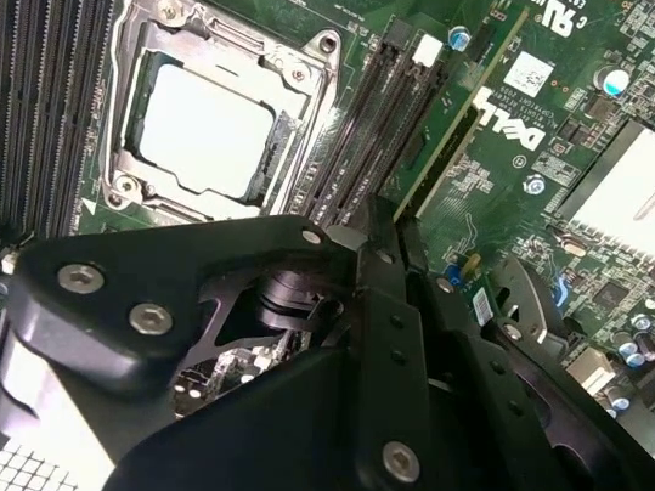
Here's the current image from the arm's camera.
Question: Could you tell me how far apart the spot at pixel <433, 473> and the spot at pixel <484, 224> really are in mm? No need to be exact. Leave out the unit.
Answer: 146

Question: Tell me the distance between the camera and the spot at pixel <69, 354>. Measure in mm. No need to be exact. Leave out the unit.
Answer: 68

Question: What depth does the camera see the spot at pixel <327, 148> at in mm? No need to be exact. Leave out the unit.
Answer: 183

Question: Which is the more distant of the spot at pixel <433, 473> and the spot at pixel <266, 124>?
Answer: spot at pixel <266, 124>

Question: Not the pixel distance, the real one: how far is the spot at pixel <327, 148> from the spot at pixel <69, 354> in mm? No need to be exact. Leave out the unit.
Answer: 131

